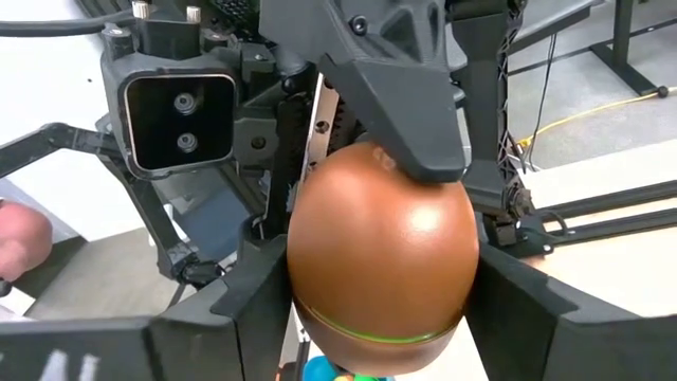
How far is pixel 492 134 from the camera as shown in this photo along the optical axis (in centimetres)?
46.0

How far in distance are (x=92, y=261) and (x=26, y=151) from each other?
126.90 inches

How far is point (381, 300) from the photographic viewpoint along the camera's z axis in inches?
2.95

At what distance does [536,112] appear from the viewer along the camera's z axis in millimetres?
2166

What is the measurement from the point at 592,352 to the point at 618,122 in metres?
2.34

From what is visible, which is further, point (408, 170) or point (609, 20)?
point (609, 20)

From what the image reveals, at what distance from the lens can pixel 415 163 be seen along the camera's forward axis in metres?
0.07

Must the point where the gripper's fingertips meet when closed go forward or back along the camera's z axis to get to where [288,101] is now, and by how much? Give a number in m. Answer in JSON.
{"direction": "forward", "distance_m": 0.038}

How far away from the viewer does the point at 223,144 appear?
0.517 feet

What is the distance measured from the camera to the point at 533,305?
0.07 metres

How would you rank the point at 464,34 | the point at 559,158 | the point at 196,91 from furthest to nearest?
the point at 559,158 → the point at 464,34 → the point at 196,91

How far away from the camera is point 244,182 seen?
52.2cm

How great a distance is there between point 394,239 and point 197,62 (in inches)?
4.51

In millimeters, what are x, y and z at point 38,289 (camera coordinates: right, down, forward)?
(-2775, 894, 3065)

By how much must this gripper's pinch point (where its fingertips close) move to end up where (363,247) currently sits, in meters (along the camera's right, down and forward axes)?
(-0.006, -0.006, -0.035)

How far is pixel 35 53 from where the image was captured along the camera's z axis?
2240mm

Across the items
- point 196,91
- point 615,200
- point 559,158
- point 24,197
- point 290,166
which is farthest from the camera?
point 24,197

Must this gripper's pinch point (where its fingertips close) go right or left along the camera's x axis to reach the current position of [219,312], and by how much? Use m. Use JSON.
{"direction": "left", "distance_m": 0.033}

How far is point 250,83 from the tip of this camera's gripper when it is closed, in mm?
89

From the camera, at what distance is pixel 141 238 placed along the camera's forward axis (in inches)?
118.61

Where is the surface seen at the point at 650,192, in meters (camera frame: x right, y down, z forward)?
(0.489, 0.002, 0.543)

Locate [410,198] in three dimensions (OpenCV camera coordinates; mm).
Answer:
(14, 2, 75)

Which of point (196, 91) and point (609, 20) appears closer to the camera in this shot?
point (196, 91)

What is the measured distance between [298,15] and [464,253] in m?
0.08

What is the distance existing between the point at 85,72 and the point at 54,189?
124.4 centimetres

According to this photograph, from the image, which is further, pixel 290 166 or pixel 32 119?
pixel 32 119

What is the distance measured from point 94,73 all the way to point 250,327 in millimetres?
3144
